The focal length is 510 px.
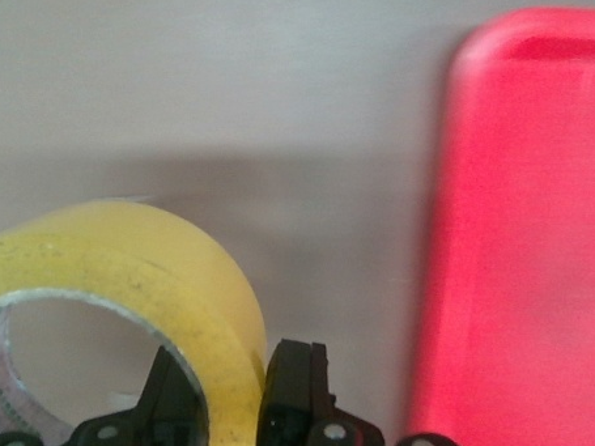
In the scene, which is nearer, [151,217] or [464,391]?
[151,217]

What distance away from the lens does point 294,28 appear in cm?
27.5

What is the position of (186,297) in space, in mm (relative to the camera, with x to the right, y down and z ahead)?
(-28, 18, 124)

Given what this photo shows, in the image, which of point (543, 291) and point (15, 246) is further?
point (543, 291)

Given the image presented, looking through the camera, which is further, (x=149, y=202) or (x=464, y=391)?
(x=464, y=391)

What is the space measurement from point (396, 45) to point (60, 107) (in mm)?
192

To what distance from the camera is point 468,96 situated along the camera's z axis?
0.26 metres

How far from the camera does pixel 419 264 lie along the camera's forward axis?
0.31m

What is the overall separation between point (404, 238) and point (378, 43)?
0.11 m

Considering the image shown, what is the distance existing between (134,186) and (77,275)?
0.583 ft

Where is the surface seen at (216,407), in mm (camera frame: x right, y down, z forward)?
(-21, 48, 132)

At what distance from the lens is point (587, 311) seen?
327 millimetres

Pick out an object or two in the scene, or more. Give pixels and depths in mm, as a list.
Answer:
- red tray [581, 274]: 320 mm

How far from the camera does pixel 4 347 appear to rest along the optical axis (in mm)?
173

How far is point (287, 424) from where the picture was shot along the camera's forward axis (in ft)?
0.40

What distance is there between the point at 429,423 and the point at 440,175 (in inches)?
5.80

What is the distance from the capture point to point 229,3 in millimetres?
270

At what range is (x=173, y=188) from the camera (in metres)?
0.29
